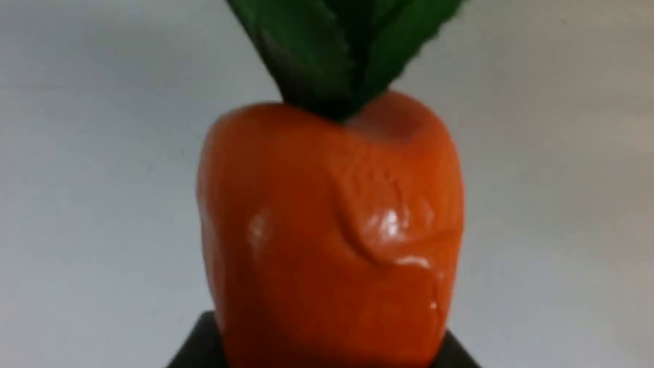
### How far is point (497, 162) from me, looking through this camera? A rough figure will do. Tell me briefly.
I'd estimate 14 centimeters.

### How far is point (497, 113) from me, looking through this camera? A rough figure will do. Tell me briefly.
I'd estimate 13 centimeters.

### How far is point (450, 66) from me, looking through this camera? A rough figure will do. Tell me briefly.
I'd estimate 13 centimeters.

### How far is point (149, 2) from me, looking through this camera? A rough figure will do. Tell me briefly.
I'd estimate 13 centimeters.

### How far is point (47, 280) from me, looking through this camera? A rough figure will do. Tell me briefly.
I'd estimate 14 centimeters.

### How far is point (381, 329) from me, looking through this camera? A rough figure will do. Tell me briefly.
I'd estimate 8 centimeters.

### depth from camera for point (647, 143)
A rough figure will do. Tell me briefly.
14 centimeters from the camera.

